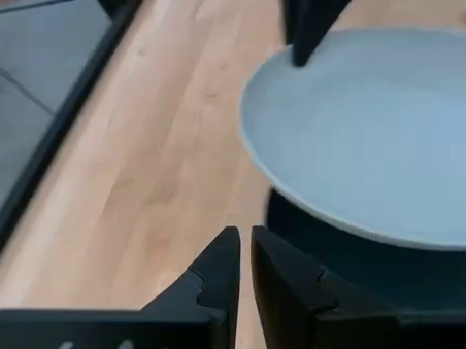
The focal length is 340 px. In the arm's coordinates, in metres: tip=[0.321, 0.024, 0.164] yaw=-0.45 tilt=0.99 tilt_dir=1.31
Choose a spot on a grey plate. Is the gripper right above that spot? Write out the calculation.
Grey plate: at (390, 132)
Spot straight below the gripper: (290, 344)
Offset right in the image ≈ 0.086 m
Offset up in the image ≈ 0.111 m
Image right, in the arm's axes = (cos(yaw), sin(yaw)) = (cos(-0.45), sin(-0.45)) = (0.900, -0.435)
Image up, in the arm's axes = (-sin(yaw), cos(yaw)) = (0.435, 0.900)
Move = offset right * image right + offset up * image up = 0.086 * (0.900, -0.435) + 0.111 * (0.435, 0.900) = (0.126, 0.062) m
Goal = tip + move = (0.321, 0.024) + (0.126, 0.062) = (0.447, 0.086) m
Distance to move = sqrt(0.126^2 + 0.062^2) = 0.140 m
Lined up (within 0.02 m)? 0.140 >= 0.02, so no
